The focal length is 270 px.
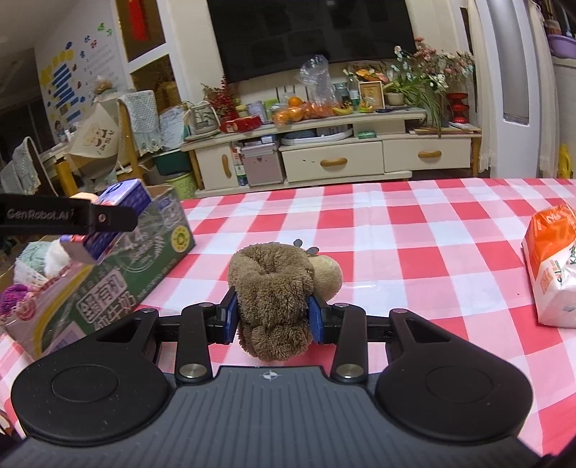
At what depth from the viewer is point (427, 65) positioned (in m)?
1.123

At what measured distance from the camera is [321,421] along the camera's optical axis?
0.156 ft

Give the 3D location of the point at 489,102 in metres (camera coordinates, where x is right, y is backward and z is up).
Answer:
(1.061, -0.983, 0.767)

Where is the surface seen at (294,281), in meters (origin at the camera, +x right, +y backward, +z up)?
(0.002, -0.120, -0.015)

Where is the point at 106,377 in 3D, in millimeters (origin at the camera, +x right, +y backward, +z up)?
(-46, -51, -33)

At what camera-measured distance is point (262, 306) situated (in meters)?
0.115

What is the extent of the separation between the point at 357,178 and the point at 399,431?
142.7cm

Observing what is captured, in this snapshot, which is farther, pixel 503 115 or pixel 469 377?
pixel 503 115

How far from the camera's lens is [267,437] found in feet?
0.145

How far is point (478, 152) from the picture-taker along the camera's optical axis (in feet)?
3.916

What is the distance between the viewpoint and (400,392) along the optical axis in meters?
0.053

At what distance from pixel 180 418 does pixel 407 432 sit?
49mm

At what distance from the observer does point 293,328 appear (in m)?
0.119

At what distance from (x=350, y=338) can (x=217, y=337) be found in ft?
0.163

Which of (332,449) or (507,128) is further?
(507,128)

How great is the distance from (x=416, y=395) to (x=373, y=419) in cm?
1.3

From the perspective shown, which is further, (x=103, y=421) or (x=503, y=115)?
(x=503, y=115)

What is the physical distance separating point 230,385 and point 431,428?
4.7cm

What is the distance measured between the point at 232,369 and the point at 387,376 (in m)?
0.039

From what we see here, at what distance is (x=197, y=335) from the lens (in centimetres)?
7.7

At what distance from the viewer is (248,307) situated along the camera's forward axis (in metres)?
0.116
